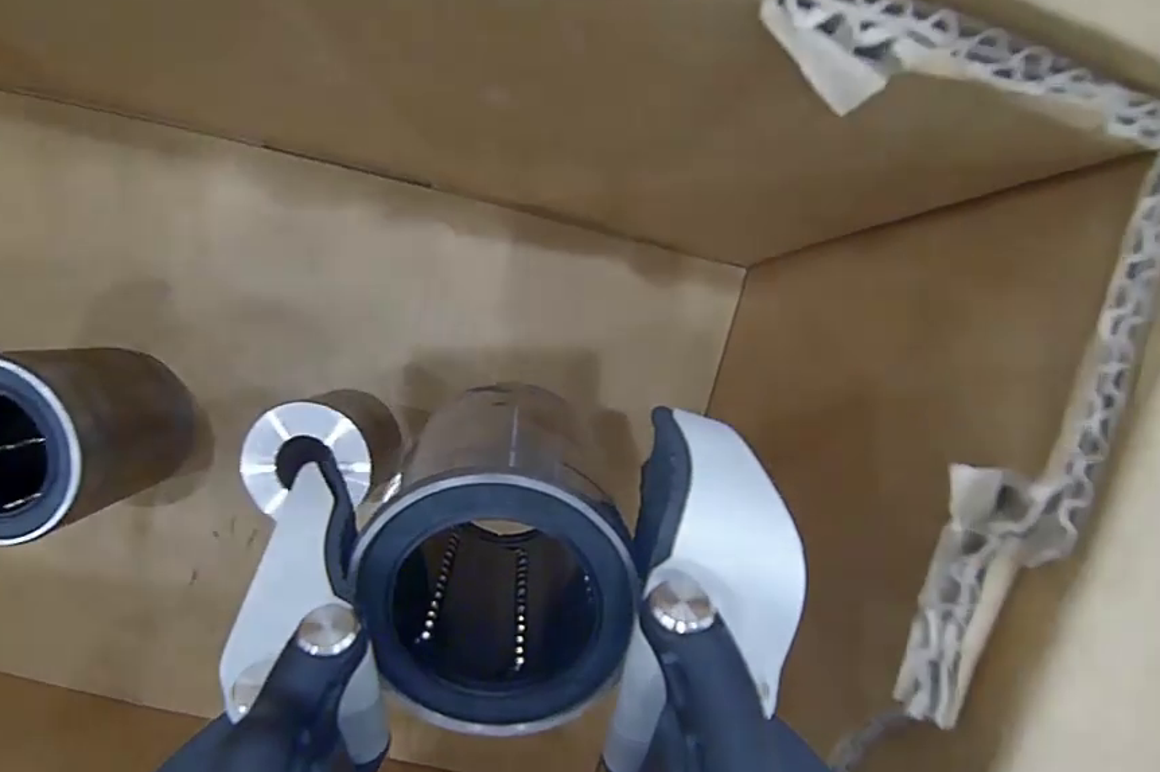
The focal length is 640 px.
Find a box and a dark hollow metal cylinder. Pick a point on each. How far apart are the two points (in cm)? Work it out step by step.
Box: pixel (280, 106), depth ≈ 16.3 cm
Dark hollow metal cylinder: pixel (6, 447), depth ≈ 18.4 cm
Difference in the image plane ≈ 12.5 cm
Depth difference = 18.4 − 16.3 = 2.1 cm
Total distance = √(difference in the image plane² + depth difference²) = √(12.5² + 2.1²) = 12.7 cm
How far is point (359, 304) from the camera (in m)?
0.223
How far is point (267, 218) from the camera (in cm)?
21.6
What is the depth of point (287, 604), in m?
0.096
